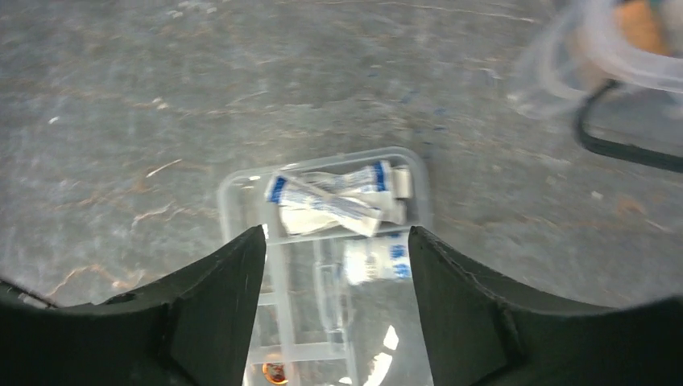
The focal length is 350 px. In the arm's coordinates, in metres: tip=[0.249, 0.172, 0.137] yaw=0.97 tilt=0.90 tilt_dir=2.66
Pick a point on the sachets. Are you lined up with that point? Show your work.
Sachets: pixel (330, 202)
Going straight down, the gripper lands at: (358, 217)
Error right in the picture ≈ -0.020 m
Error up in the picture ≈ 0.011 m
Picture right, in the arm's axes = (cos(yaw), sin(yaw)) = (cos(0.97), sin(0.97)) = (0.565, 0.825)
Picture up, in the arm's axes = (-sin(yaw), cos(yaw)) = (-0.825, 0.565)
Move = error right × picture right + error up × picture up = -0.020 × (0.565, 0.825) + 0.011 × (-0.825, 0.565) = (-0.020, -0.010) m
Target = tip + move = (0.249, 0.172) + (-0.020, -0.010) = (0.229, 0.162) m
Length of the move = √((-0.020)² + (-0.010)²) = 0.022 m
Lined up (within 0.02 m)? 0.022 ≥ 0.02, so no
